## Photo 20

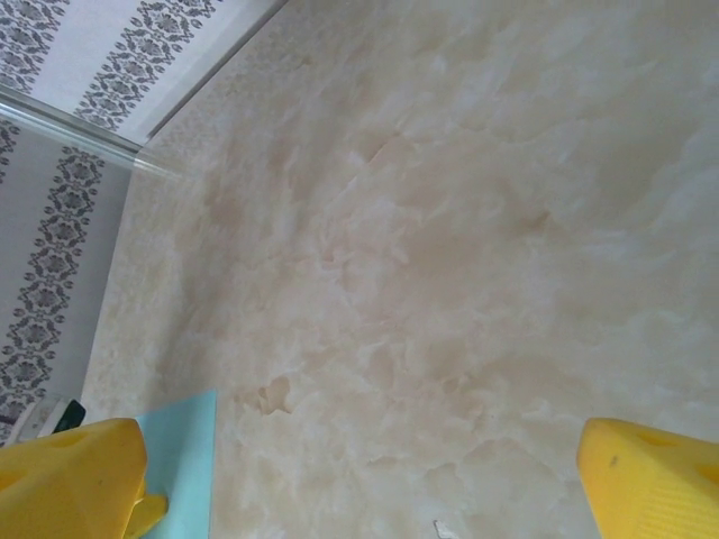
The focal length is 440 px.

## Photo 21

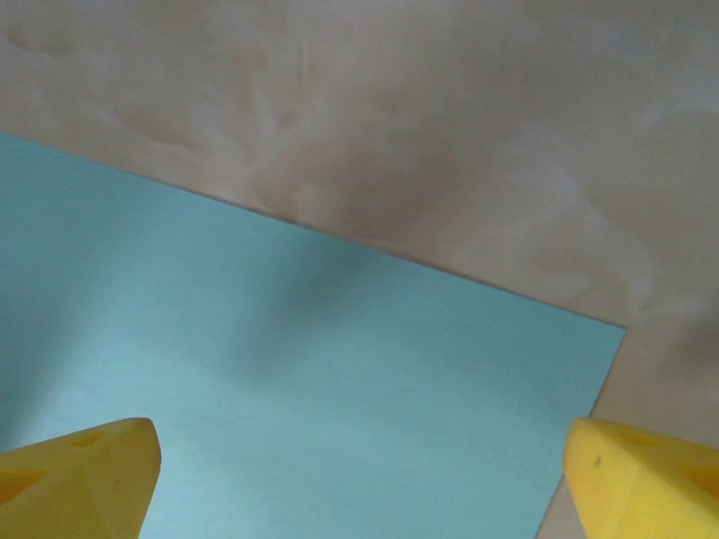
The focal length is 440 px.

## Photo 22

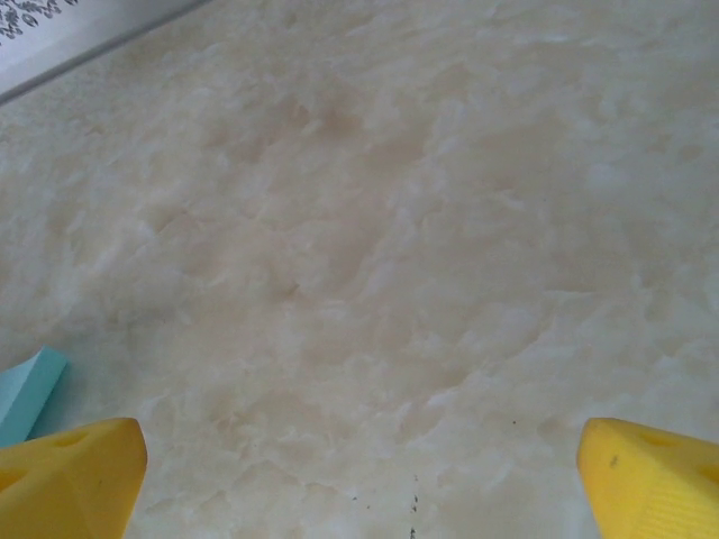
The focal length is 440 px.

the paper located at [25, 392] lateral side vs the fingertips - Left
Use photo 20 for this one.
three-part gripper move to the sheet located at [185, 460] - Left by 6 inches, down by 10 inches, forward by 8 inches
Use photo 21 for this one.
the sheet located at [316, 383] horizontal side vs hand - Left
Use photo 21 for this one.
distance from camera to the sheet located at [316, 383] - 4 inches
